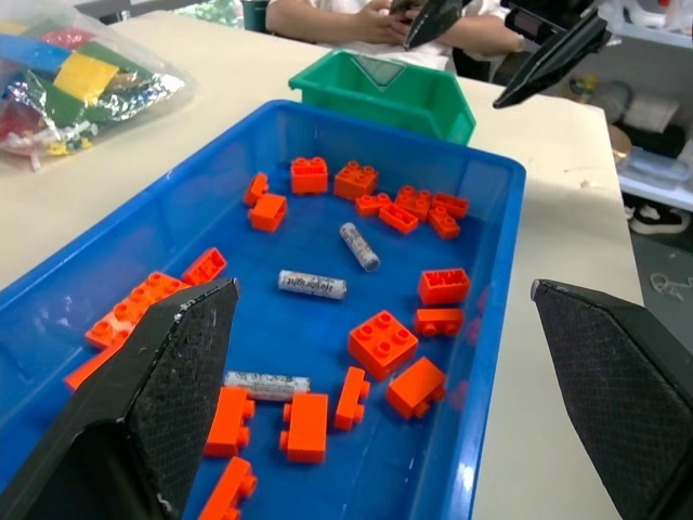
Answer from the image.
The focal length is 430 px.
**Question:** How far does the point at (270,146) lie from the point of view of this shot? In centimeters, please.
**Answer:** I'd estimate 39.4 centimeters.

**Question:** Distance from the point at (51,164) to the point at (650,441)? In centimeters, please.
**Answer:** I'd say 48.6 centimeters.

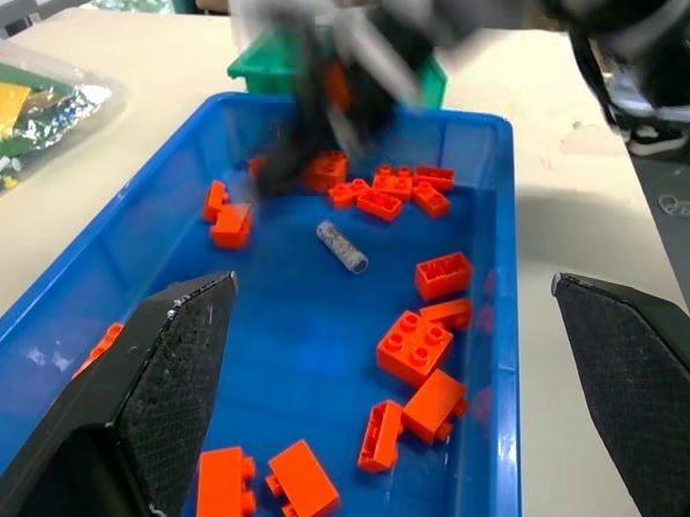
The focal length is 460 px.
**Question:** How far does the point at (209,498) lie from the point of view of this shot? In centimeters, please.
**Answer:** I'd estimate 19.2 centimeters.

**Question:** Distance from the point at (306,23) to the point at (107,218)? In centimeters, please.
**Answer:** I'd say 15.3 centimeters.

